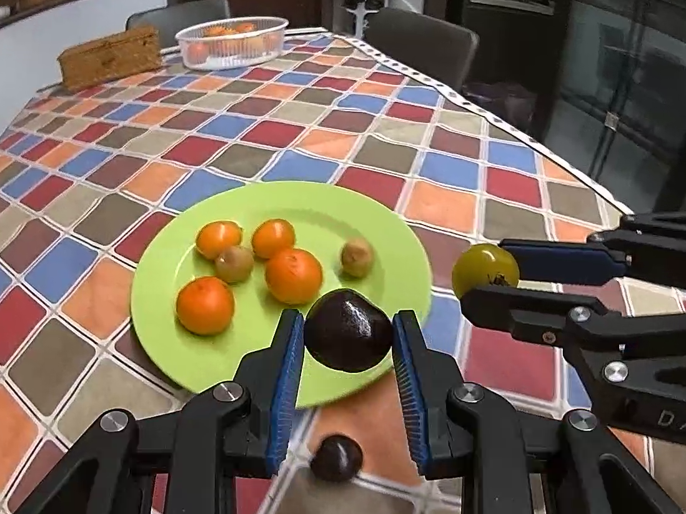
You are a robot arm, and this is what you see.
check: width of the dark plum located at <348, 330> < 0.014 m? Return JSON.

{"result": false}

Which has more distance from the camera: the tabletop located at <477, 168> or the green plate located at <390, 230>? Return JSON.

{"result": "tabletop"}

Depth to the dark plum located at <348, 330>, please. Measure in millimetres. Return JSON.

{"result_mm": 116}

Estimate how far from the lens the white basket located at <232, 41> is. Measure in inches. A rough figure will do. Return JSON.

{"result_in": 28}

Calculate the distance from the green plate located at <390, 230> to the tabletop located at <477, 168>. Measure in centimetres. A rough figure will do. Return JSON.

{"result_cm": 19}

